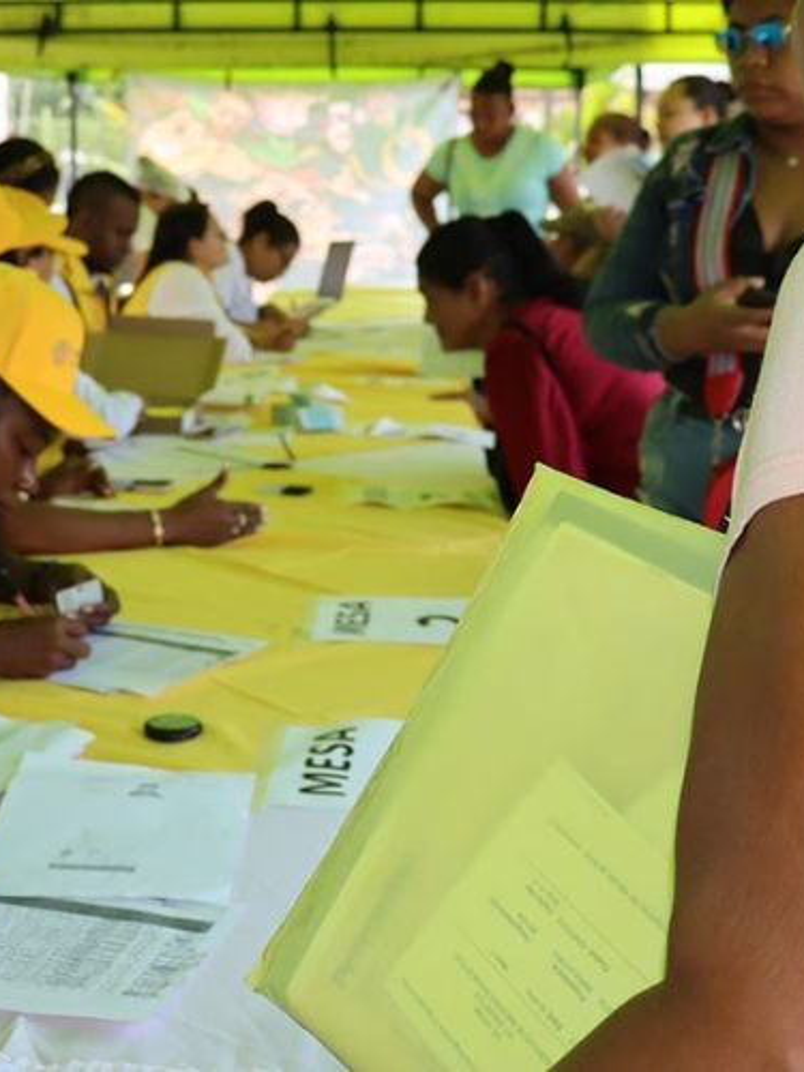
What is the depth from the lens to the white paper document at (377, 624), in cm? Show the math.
Edge pixels: (311, 617), (459, 622)
Actual size across the line of sight ≈ 18.6 cm
Size in pixels = sqrt((459 - 311)^2 + (622 - 617)^2) = 148 px
Focal length ≈ 1600 px
Distance = focal length * actual size / size in pixels = 1600 * 18.6 / 148 = 201.1 cm
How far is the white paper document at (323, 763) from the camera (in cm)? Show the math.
Edge pixels: (263, 803), (401, 721)
Actual size across the line of sight ≈ 15.1 cm
Size in pixels = sqrt((401 - 263)^2 + (803 - 721)^2) = 161 px
Distance = focal length * actual size / size in pixels = 1600 * 15.1 / 161 = 150.1 cm
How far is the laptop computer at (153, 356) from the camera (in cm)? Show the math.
Edge pixels: (83, 361), (222, 367)
Actual size across the line of sight ≈ 32.6 cm
Size in pixels = sqrt((222 - 83)^2 + (367 - 361)^2) = 139 px
Distance = focal length * actual size / size in pixels = 1600 * 32.6 / 139 = 375.3 cm
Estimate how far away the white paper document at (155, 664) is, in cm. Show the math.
Edge pixels: (51, 680), (260, 643)
Actual size across the line of sight ≈ 24.6 cm
Size in pixels = sqrt((260 - 51)^2 + (680 - 643)^2) = 212 px
Distance = focal length * actual size / size in pixels = 1600 * 24.6 / 212 = 185.7 cm
